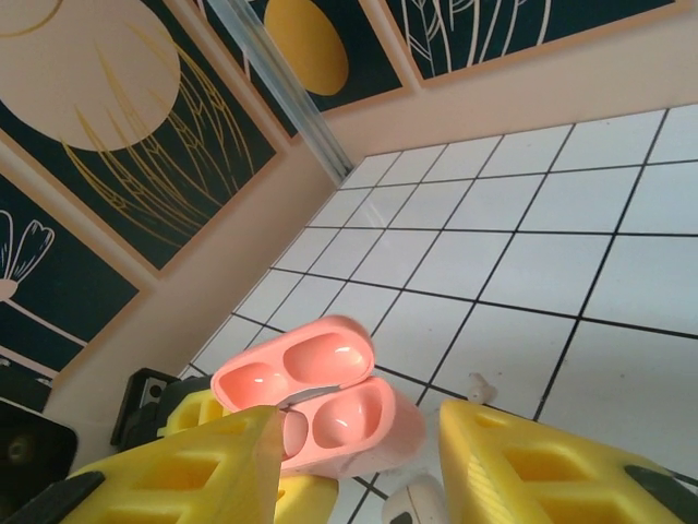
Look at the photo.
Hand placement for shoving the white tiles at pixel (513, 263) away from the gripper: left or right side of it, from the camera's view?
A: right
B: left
B
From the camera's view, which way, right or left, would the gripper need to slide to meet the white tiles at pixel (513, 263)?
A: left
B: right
B
